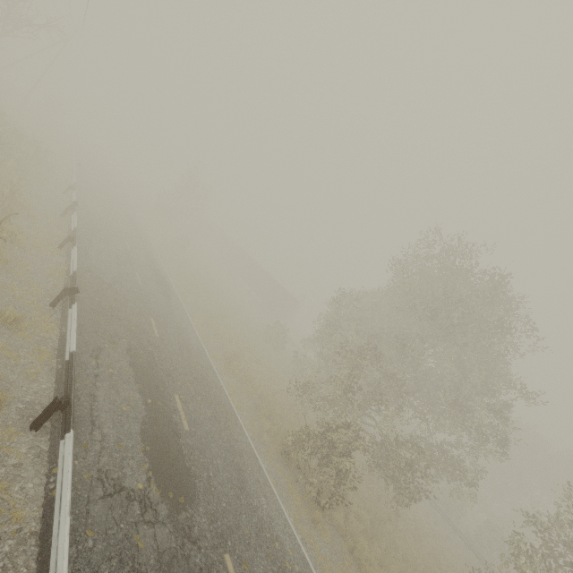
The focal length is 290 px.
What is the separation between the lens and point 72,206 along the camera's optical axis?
663 inches

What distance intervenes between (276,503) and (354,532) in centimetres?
501

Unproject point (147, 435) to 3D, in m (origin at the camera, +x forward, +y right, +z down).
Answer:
(7.96, -3.87, 4.14)

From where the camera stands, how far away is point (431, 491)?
13148 mm

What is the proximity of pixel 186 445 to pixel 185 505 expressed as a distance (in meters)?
1.87

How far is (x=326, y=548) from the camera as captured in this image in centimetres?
1030

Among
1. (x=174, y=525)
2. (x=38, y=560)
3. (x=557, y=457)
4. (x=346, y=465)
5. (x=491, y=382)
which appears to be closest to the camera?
(x=38, y=560)

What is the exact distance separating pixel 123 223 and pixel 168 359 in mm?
18122

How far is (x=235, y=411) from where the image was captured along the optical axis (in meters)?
13.1

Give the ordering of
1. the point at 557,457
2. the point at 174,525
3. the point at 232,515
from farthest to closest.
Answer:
the point at 557,457
the point at 232,515
the point at 174,525

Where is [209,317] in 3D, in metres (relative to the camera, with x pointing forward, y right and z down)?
(22.91, -6.12, 2.47)

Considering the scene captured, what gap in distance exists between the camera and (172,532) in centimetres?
629

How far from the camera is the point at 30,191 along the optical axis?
16312 millimetres

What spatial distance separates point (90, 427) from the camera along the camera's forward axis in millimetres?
6961

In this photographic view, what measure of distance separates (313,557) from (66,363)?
384 inches

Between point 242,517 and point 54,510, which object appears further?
point 242,517

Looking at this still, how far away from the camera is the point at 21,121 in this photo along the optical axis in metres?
27.2

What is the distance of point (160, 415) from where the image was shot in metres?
8.98

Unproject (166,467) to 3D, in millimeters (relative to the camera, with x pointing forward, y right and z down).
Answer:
(7570, -3158, 4791)

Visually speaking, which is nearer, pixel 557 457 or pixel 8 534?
pixel 8 534

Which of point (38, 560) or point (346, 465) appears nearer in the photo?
point (38, 560)
